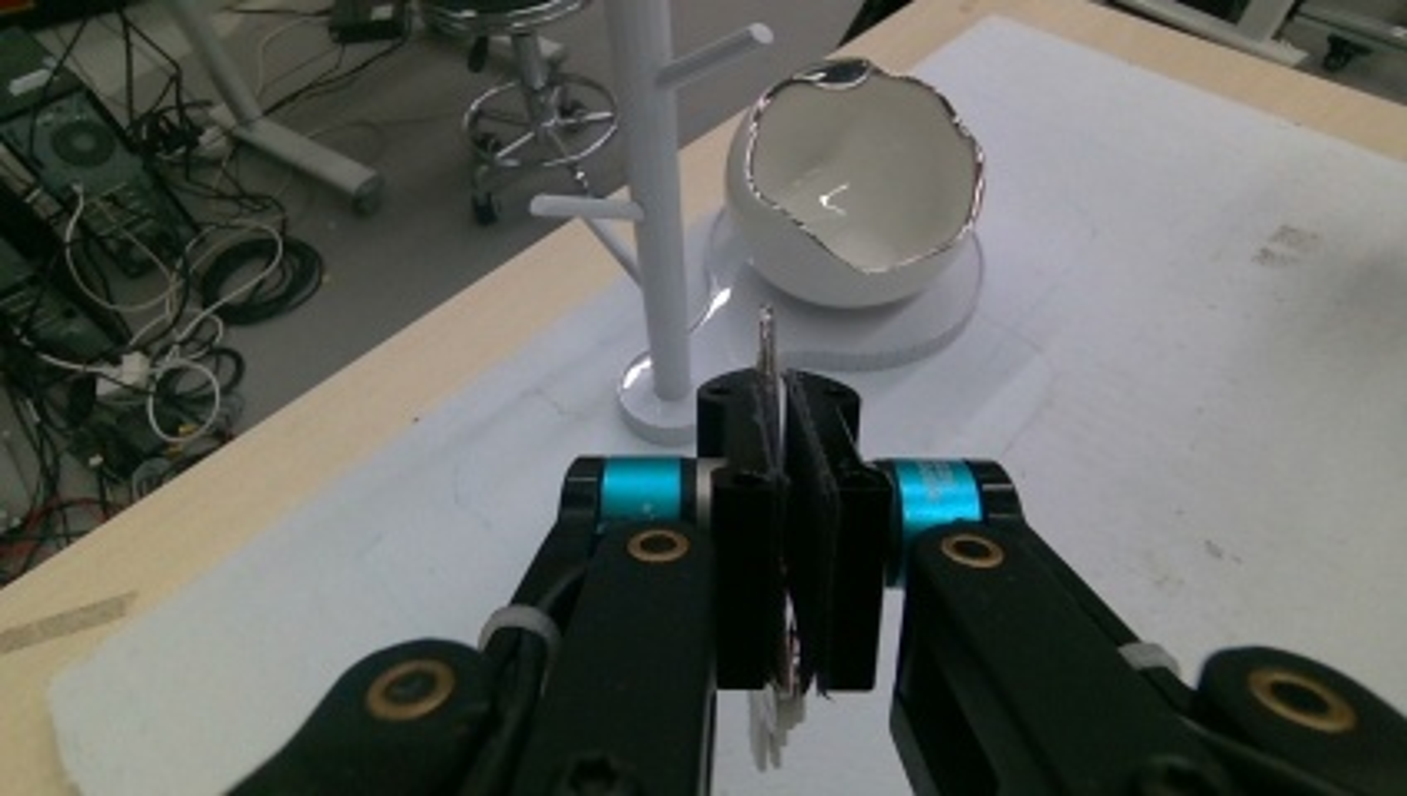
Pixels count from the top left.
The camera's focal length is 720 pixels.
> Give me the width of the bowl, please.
Maybe 13.3 cm.
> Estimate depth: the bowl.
The camera is 43.3 cm from the bowl.
